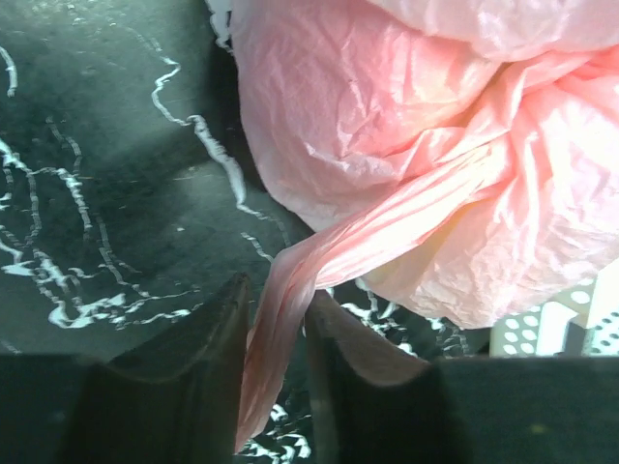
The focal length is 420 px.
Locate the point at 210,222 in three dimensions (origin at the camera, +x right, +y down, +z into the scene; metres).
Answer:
(-0.049, -0.004, 0.201)

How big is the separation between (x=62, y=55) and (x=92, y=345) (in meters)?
0.127

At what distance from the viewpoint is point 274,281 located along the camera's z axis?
0.125 metres

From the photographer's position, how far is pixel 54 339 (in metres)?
0.179

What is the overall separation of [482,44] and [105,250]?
16.2 centimetres

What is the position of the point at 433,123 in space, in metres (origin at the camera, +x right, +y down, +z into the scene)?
(0.040, -0.035, 0.138)

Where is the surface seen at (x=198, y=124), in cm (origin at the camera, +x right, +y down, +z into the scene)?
(-4.9, -4.8, 18.2)

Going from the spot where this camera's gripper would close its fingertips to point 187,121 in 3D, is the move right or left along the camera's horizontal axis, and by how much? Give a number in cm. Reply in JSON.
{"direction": "left", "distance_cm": 4.0}

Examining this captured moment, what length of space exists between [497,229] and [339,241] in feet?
0.216

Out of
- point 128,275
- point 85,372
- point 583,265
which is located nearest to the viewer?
point 85,372

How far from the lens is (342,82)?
5.27 inches

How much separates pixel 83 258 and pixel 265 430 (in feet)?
0.560

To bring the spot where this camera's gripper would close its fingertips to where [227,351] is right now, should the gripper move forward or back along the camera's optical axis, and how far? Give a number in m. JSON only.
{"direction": "back", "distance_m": 0.052}

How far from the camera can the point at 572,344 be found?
0.294m

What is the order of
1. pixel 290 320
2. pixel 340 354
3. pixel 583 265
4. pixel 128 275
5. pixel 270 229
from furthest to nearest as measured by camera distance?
pixel 270 229 > pixel 128 275 > pixel 583 265 > pixel 290 320 > pixel 340 354

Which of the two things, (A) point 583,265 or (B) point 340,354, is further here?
(A) point 583,265

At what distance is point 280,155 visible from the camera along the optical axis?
0.527 ft

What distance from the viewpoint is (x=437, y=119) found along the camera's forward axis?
138mm

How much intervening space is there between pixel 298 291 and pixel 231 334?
25 mm

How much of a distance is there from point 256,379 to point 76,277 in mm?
103

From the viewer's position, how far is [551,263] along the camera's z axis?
0.166m

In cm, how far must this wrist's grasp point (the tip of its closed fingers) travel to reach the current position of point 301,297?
3.1

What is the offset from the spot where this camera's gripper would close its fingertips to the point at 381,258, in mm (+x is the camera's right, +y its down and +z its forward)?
(35, -11, -16)

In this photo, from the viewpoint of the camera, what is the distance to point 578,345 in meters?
0.290

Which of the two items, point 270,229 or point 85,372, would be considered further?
point 270,229

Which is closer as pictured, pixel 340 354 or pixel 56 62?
pixel 340 354

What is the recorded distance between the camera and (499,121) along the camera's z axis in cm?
13.9
